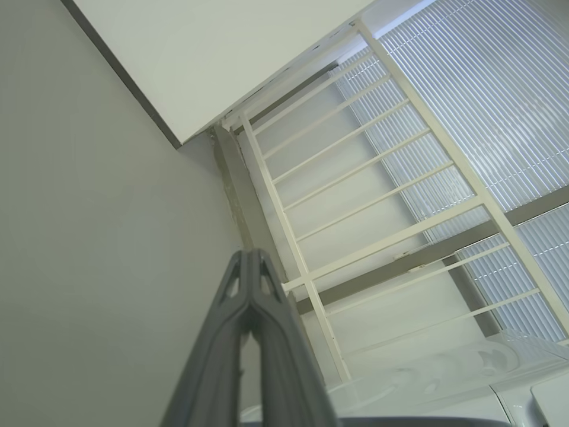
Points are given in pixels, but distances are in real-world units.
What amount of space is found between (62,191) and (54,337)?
14.83 inches

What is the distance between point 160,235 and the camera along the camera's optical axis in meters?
0.957

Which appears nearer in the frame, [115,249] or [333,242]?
[115,249]

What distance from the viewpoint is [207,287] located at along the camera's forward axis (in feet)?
3.394

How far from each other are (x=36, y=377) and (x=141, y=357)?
236 millimetres

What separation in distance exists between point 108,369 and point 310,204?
0.924 m

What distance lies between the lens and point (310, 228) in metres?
1.267

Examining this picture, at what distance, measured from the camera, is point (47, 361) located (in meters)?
0.515

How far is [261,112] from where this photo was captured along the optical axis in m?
1.477

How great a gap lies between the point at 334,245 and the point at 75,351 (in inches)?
35.55

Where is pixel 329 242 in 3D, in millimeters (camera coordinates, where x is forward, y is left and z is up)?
(1199, -179, -120)

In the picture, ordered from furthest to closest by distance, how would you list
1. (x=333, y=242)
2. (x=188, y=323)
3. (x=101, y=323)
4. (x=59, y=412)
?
1. (x=333, y=242)
2. (x=188, y=323)
3. (x=101, y=323)
4. (x=59, y=412)

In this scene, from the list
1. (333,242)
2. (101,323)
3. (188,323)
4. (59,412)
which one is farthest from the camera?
(333,242)

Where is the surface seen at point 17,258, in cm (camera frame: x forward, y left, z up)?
(55.2, 56.4, -9.6)

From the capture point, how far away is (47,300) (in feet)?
1.854

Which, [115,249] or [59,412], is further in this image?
[115,249]

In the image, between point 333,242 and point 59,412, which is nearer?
point 59,412

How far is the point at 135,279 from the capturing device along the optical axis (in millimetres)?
786

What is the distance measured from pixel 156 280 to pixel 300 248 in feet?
2.002

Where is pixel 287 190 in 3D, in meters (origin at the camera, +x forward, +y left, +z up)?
(1.334, -0.011, 0.103)

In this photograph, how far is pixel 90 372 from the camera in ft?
1.893

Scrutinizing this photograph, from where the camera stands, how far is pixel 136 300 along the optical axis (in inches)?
29.79

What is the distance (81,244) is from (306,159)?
3.055ft
